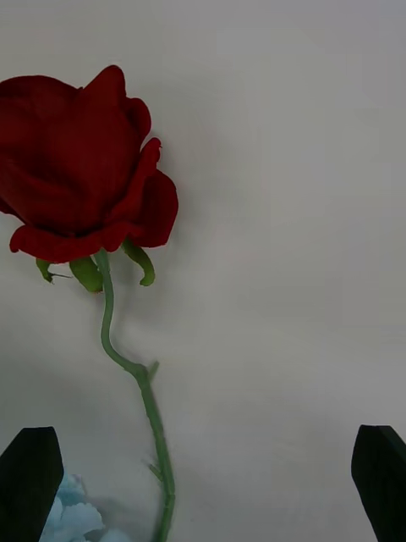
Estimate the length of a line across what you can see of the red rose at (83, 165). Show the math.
Physical size ≈ 5.9 cm
Opposite edges: (75, 88), (94, 252)
Size in the image = √((94 - 75)² + (252 - 88)²) = 165 px
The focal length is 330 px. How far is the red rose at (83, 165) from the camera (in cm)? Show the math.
Distance = focal length × physical size / size in the image = 330 × 5.9 / 165 = 11.8 cm
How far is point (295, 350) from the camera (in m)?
0.18
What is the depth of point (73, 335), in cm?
18.3
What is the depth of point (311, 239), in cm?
17.6
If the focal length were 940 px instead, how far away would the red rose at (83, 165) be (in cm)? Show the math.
Distance = focal length × physical size / size in the image = 940 × 5.9 / 165 = 33.6 cm
